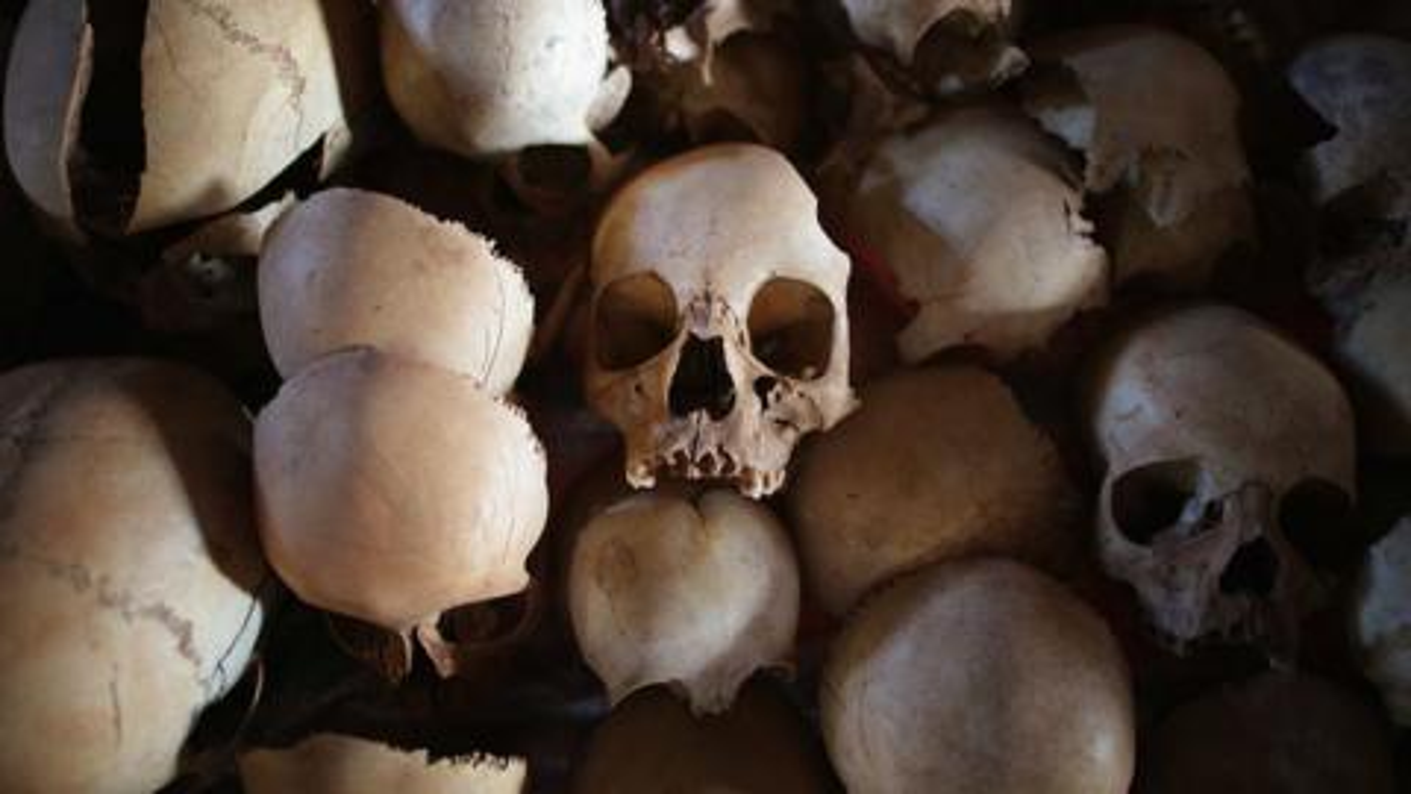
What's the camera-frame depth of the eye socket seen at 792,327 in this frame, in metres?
Roughly 0.991 metres.
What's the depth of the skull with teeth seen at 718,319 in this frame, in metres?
Roughly 0.927 metres.
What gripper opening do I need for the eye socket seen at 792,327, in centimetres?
Best guess: 3.9 centimetres.
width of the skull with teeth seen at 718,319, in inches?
My estimate is 5.7 inches.
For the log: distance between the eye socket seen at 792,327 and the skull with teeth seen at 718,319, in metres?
approx 0.073 metres
